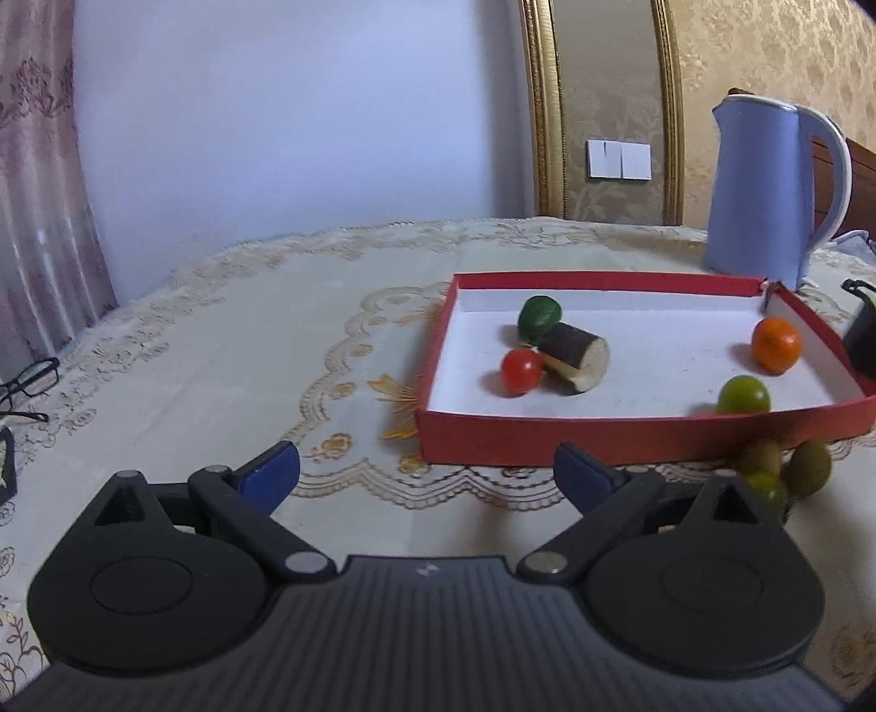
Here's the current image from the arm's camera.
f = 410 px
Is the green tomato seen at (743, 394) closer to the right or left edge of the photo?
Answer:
Right.
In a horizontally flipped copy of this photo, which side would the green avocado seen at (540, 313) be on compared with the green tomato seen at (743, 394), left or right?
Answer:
Right.
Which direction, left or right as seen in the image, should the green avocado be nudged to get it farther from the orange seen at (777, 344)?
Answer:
Left.
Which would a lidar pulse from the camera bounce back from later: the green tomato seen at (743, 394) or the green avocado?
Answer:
The green avocado.
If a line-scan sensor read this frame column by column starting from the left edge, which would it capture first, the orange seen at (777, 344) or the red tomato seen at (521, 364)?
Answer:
The red tomato.
